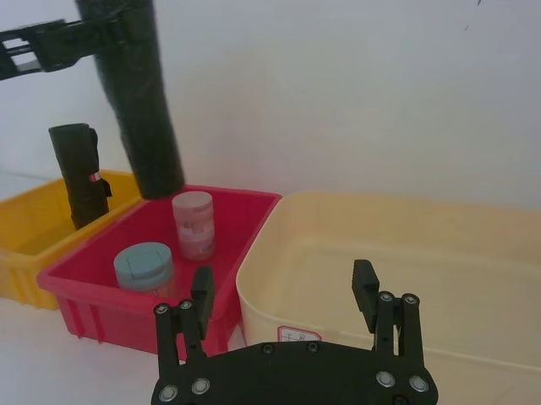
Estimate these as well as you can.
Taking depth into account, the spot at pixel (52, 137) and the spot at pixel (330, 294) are 39.4 cm apart.
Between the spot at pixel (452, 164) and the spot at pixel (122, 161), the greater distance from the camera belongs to the spot at pixel (122, 161).
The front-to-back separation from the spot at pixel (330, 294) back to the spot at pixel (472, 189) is 7.8 cm.
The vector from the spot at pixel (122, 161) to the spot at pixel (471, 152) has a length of 57.5 cm.
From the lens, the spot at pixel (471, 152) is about 43.6 cm away.
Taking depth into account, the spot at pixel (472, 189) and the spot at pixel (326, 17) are 30.3 cm apart.
